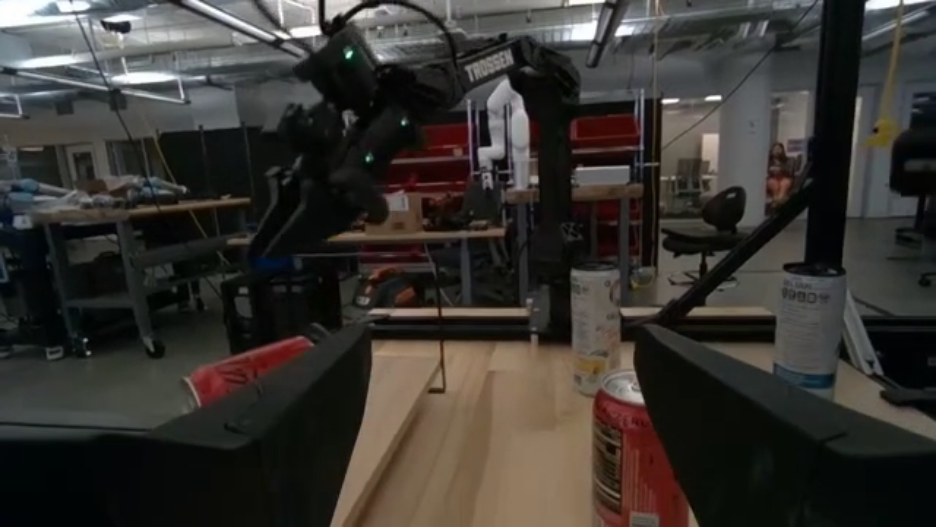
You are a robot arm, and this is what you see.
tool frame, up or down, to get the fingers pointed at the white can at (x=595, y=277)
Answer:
down
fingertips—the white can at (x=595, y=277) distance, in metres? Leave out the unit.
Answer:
0.441
